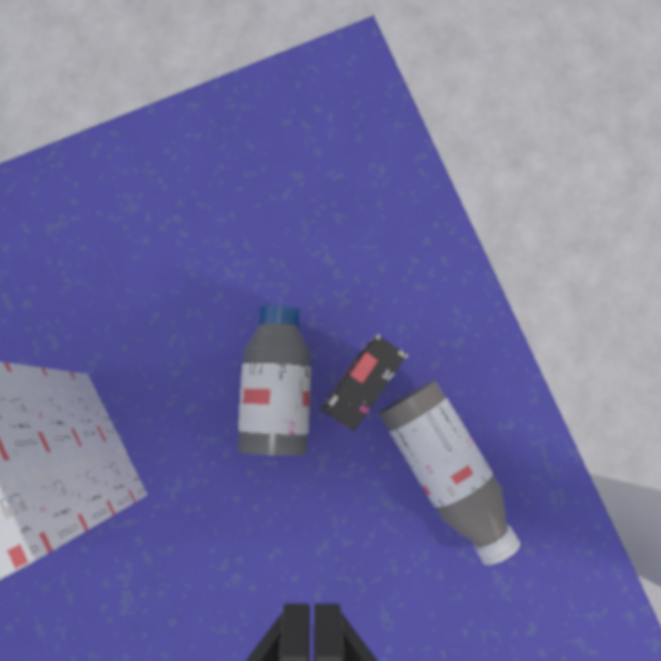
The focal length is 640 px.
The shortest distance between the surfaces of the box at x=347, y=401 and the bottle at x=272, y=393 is 0.8 centimeters.
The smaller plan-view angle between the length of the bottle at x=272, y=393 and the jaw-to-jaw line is 88 deg.
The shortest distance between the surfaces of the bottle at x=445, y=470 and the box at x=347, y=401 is 1.5 centimeters.
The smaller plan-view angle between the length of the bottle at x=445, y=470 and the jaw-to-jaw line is 59 deg.
